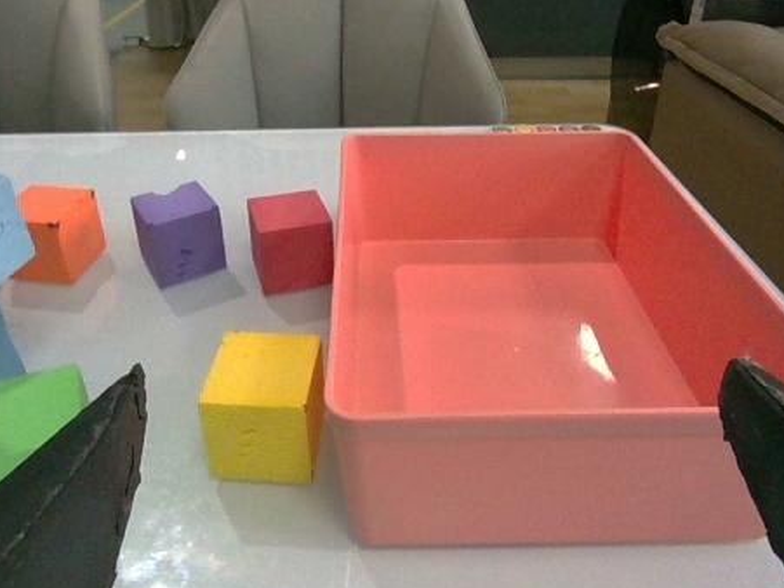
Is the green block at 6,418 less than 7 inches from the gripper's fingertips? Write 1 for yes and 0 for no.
0
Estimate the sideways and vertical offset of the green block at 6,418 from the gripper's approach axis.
left: 7.5 inches / down: 7.9 inches
